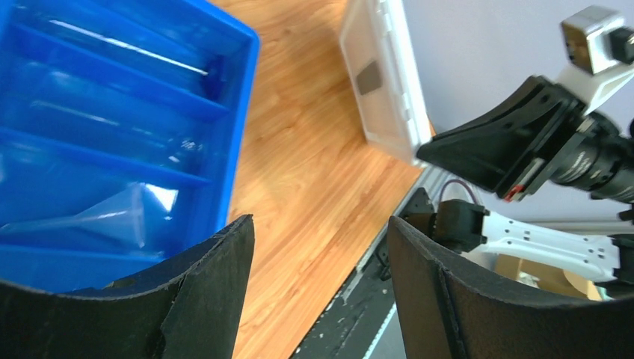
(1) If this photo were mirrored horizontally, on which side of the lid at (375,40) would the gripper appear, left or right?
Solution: right
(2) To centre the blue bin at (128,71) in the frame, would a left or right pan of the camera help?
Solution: left
